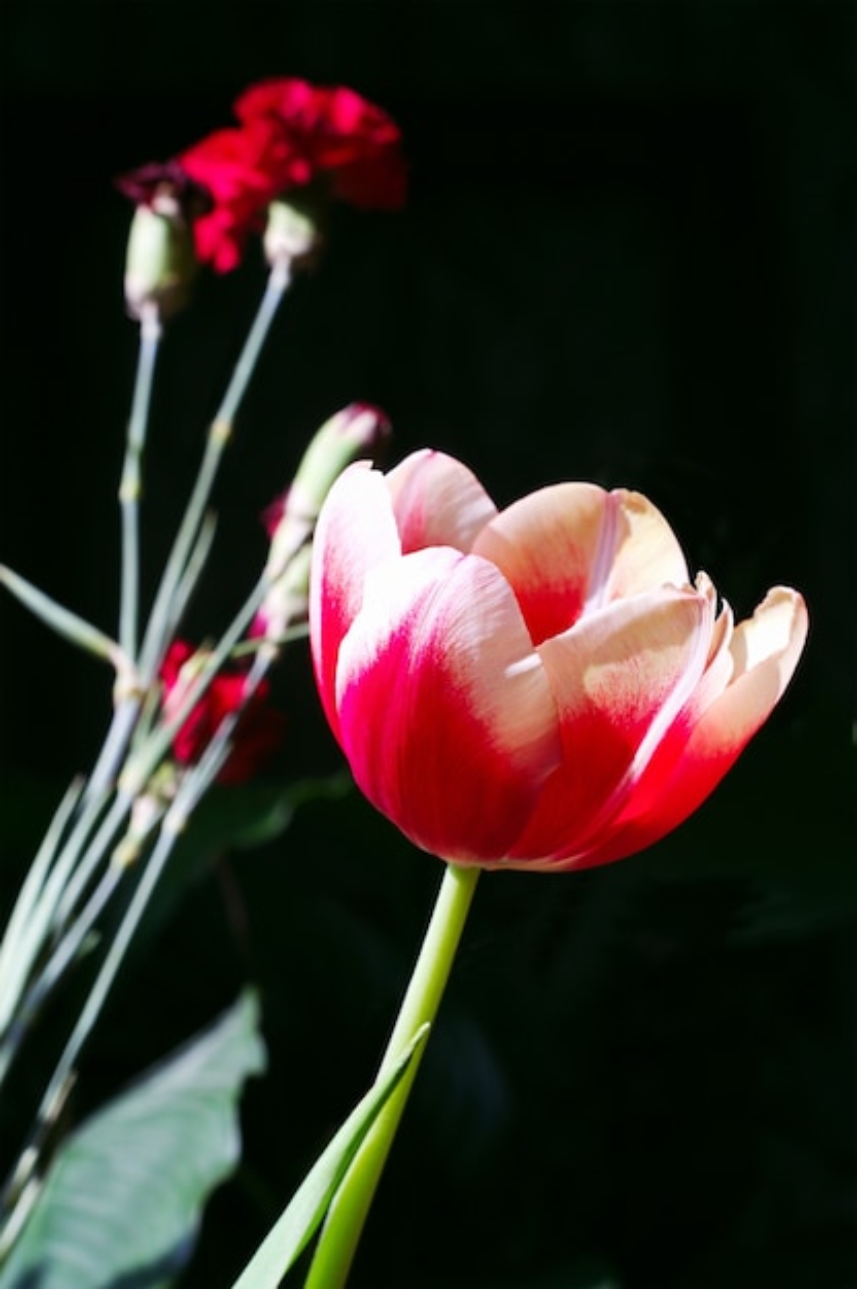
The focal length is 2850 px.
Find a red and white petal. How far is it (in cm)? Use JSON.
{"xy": [448, 705], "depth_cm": 43.2}
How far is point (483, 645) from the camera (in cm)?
43.0
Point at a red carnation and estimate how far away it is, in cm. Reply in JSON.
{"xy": [291, 161], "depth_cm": 58.0}
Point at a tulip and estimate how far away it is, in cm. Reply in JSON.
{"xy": [532, 666], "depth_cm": 43.3}
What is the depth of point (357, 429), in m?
0.538
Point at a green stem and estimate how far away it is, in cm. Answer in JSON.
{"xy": [207, 476], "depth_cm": 57.2}
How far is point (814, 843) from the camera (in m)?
0.601
